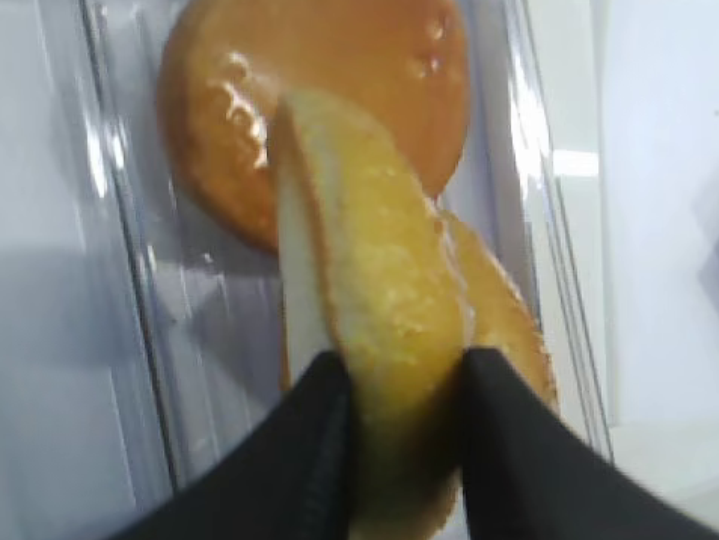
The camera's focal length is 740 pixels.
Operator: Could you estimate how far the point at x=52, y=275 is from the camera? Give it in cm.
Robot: about 20.5 cm
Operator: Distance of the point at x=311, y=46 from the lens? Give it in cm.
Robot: about 19.7 cm
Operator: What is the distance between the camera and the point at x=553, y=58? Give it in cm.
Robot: about 29.8 cm
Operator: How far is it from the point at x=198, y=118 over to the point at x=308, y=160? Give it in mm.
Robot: about 83 mm
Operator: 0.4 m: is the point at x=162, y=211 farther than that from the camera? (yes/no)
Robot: no
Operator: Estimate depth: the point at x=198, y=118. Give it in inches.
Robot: about 7.5 in
